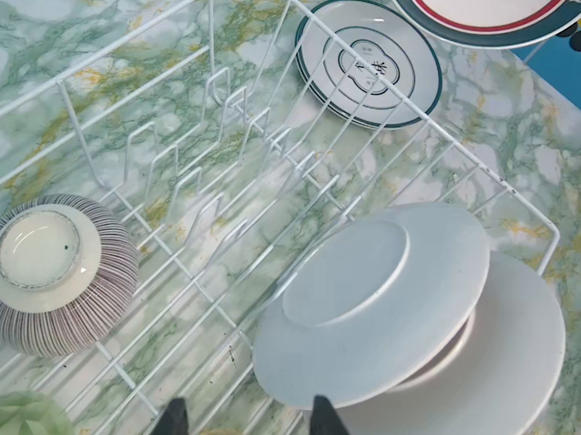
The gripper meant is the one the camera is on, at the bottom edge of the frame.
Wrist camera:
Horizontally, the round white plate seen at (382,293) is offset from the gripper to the right.
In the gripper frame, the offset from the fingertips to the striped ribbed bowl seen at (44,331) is 5 inches left, 4 inches down and 5 inches forward.
